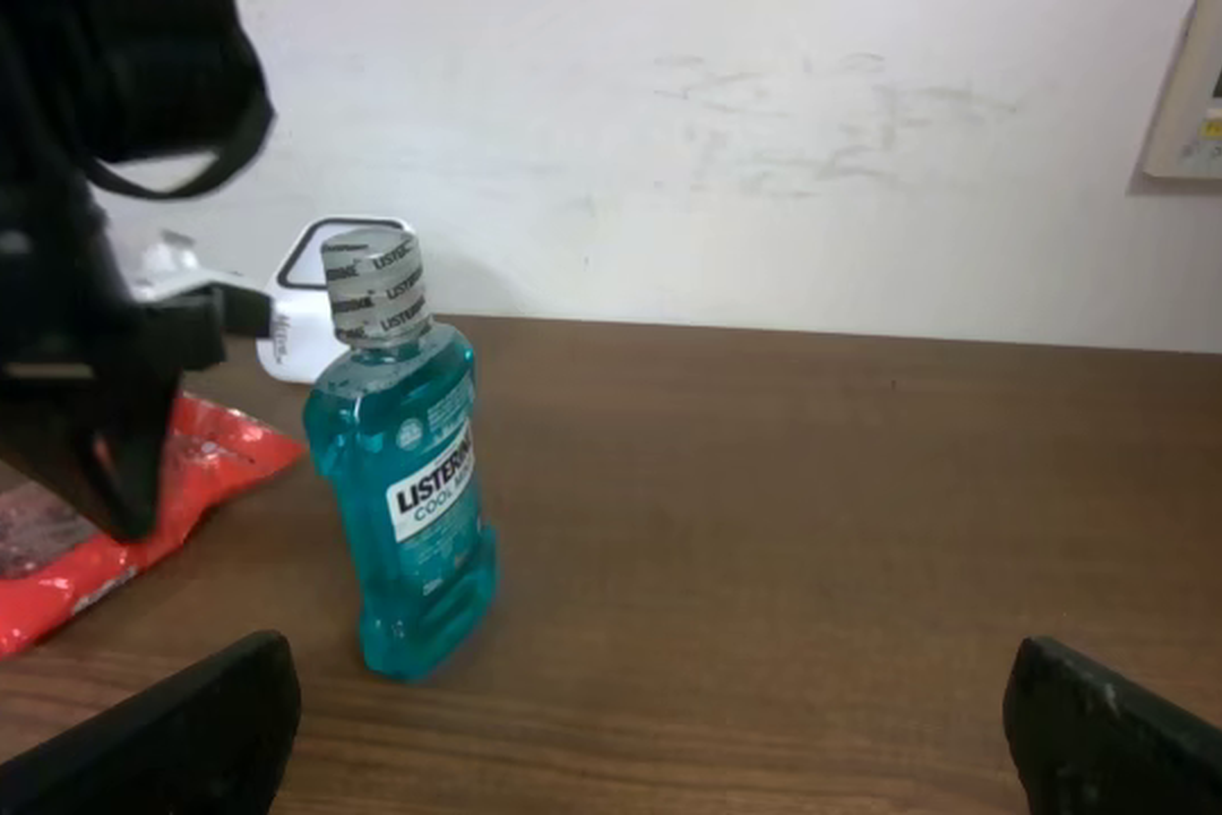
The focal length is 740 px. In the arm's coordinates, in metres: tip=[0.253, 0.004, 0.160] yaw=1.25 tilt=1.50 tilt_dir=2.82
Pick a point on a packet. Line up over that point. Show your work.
Packet: pixel (28, 564)
Spot straight below the gripper: below the image
Gap right in the image ≈ -0.262 m
Gap up in the image ≈ 0.170 m
Image right, in the arm's axes = (cos(yaw), sin(yaw)) = (cos(1.25), sin(1.25)) = (0.315, 0.949)
Image up, in the arm's axes = (-sin(yaw), cos(yaw)) = (-0.949, 0.315)
Move = gap right × image right + gap up × image up = -0.262 × (0.315, 0.949) + 0.170 × (-0.949, 0.315) = (-0.244, -0.195) m
Goal = tip + move = (0.253, 0.004) + (-0.244, -0.195) = (0.009, -0.191) m
Length of the move = √((-0.244)² + (-0.195)²) = 0.312 m
Lined up to begin with (within 0.02 m)? 0.312 ≥ 0.02, so no
